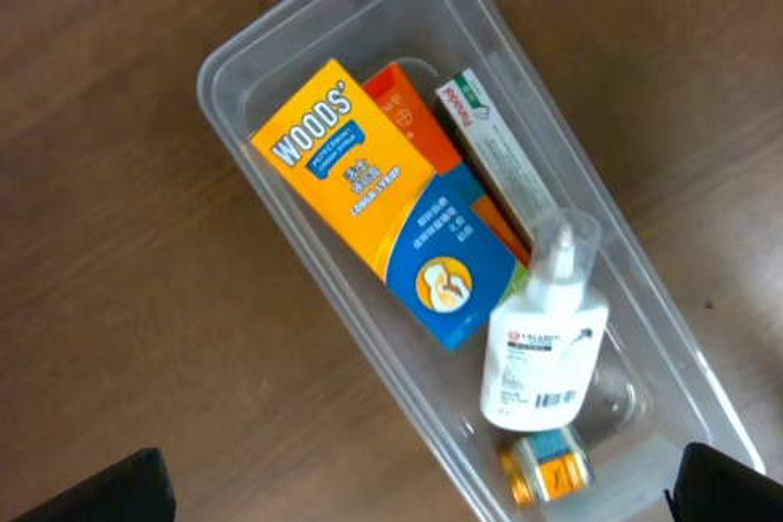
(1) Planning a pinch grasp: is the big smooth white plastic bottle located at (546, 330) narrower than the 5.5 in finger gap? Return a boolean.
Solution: true
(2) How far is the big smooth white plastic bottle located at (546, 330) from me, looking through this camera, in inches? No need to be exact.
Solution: Somewhere near 11 in.
